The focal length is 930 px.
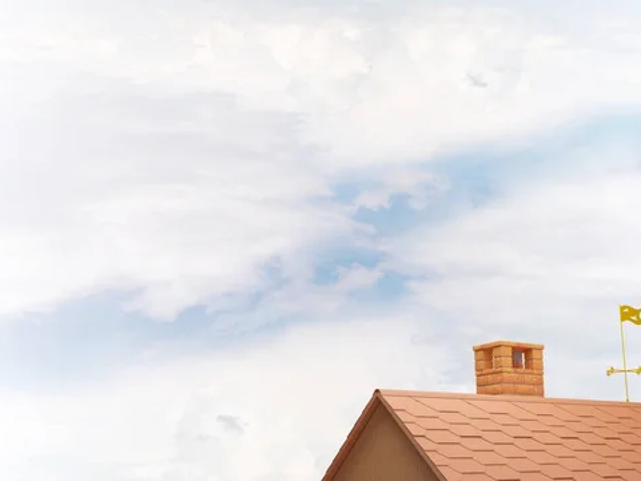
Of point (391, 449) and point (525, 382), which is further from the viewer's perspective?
point (525, 382)

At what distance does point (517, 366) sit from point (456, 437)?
471 cm

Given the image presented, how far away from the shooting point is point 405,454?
1494cm

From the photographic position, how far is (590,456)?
1592 cm

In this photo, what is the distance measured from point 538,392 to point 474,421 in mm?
3806

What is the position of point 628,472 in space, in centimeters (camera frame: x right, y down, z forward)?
(528, 398, 1585)

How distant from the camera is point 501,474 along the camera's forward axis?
14251mm

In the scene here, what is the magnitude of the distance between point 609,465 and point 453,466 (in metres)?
3.53

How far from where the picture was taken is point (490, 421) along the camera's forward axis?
15.9m

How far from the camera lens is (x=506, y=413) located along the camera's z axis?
1645 centimetres

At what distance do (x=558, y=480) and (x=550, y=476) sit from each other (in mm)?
138

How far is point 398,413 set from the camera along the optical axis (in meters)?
15.0

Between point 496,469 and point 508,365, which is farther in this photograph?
point 508,365

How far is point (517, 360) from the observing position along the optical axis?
19.2 m

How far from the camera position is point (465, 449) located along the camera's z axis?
47.8 feet

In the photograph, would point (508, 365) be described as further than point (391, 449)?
Yes

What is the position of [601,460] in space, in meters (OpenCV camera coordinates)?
(4.84, 3.79, 15.92)

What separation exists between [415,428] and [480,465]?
1151 mm

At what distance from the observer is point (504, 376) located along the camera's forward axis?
18585 mm

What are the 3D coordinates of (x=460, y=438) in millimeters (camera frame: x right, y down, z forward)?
(2237, 3179, 14856)

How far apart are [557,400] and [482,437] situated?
3321 mm
